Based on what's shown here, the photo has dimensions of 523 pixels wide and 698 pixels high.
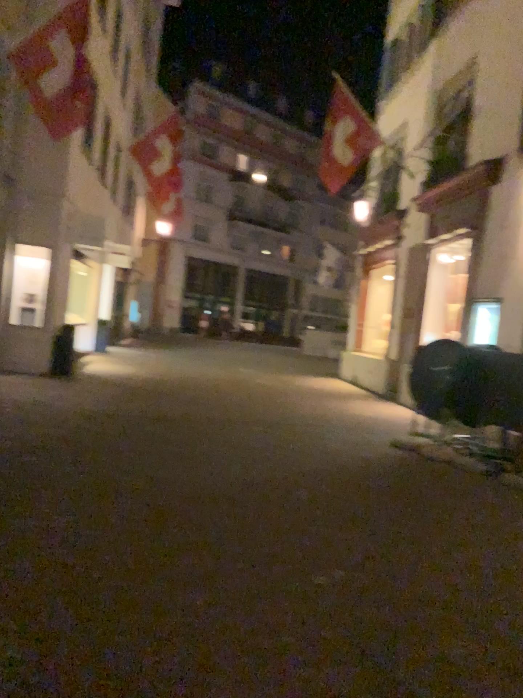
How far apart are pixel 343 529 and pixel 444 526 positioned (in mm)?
772

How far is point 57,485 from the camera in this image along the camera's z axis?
463 centimetres

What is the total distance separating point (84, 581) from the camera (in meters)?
3.17

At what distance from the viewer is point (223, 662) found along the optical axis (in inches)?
99.7

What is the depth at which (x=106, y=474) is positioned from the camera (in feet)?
16.2

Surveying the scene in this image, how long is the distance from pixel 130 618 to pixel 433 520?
7.90ft

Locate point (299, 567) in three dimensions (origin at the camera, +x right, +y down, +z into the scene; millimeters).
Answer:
(231, 1329, 3451)

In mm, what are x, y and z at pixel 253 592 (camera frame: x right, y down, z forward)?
(-38, 1343, 3145)

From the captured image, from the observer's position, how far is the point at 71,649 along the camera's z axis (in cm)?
256

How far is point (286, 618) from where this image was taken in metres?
2.90

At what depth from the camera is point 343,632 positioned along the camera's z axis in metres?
2.81

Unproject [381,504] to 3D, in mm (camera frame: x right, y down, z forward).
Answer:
(940, 1267, 4555)

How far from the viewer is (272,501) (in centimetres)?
450

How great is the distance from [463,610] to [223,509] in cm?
182

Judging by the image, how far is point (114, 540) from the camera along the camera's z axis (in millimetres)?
3701
